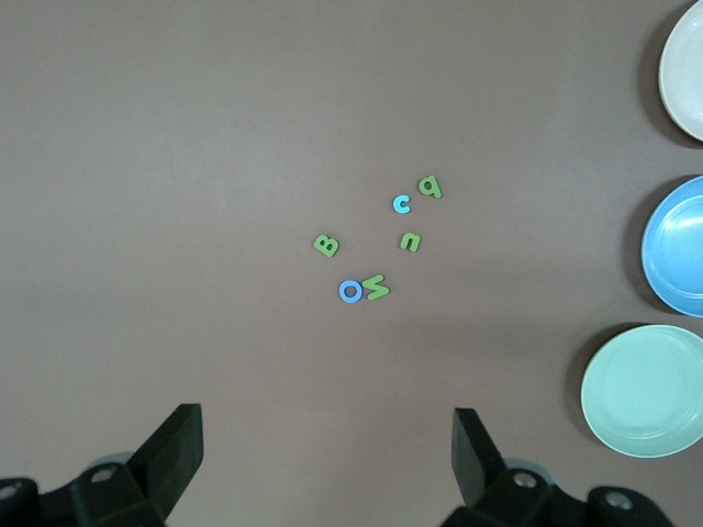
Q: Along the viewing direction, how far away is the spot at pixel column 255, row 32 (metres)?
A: The depth is 0.577 metres.
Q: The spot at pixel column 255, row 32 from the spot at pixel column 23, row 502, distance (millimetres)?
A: That's roughly 613 millimetres.
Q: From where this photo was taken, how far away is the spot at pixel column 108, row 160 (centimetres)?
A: Maybe 60.4 centimetres.
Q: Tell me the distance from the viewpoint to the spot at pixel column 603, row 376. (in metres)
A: Roughly 0.617 metres from the viewpoint.
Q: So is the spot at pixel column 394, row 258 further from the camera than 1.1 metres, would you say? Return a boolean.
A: false
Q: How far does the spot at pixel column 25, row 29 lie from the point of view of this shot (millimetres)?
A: The camera is 585 millimetres from the spot at pixel column 25, row 29.
